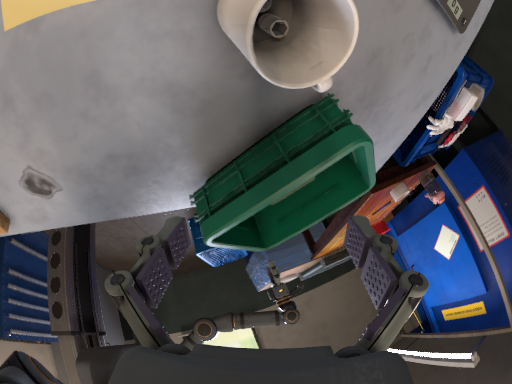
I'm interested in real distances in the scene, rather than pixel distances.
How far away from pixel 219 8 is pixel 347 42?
10.5cm

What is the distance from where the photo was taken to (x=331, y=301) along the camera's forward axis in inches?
127.96

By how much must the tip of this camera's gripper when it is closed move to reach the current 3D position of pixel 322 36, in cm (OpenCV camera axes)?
(4.6, -14.9, -0.4)

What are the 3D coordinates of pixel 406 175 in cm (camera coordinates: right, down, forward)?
(67.7, -7.4, 79.9)

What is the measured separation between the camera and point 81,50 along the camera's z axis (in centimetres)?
11.5

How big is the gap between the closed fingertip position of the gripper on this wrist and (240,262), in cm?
370.5

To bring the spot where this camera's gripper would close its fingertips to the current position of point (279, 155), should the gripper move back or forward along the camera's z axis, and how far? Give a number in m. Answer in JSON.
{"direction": "forward", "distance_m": 0.129}

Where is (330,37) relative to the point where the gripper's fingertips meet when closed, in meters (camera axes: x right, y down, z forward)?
(0.050, -0.143, -0.011)

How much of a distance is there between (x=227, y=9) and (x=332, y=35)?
0.079 metres

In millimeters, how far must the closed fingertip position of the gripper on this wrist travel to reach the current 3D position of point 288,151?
149

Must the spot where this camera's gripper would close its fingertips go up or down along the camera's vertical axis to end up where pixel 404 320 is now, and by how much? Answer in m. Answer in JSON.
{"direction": "down", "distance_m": 0.026}

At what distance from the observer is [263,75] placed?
0.118 meters

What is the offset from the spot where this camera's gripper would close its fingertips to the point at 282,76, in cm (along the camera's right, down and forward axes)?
(1.2, -10.7, -0.3)

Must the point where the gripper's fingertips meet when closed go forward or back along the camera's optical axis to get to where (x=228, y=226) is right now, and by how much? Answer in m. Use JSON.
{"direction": "forward", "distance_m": 0.135}

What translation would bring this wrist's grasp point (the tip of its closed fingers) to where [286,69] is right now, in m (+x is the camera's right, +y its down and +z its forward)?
(0.016, -0.119, 0.006)

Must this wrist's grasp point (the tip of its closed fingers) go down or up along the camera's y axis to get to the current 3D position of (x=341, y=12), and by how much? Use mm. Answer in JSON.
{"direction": "up", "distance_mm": 147}

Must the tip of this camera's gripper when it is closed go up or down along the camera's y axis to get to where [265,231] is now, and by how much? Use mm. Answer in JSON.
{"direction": "down", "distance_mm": 58}

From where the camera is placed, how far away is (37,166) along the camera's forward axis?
0.176 meters

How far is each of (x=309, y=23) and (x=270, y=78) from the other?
8.4cm

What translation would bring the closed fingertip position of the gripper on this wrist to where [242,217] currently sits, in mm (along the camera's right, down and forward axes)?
(-24, 6, 127)
